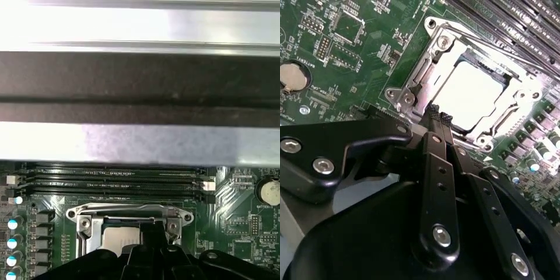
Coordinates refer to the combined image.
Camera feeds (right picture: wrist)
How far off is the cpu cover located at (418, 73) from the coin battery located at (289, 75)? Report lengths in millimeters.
Just about 90 mm.
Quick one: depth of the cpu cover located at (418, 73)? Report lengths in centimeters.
Close to 15.9 cm.
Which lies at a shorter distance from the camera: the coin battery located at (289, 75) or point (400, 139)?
Should be point (400, 139).
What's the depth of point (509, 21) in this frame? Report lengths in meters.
Maybe 0.146 m.
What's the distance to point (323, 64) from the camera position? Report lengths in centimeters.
The camera is 16.1 cm from point (323, 64).
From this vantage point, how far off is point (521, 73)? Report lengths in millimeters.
165 mm, roughly.
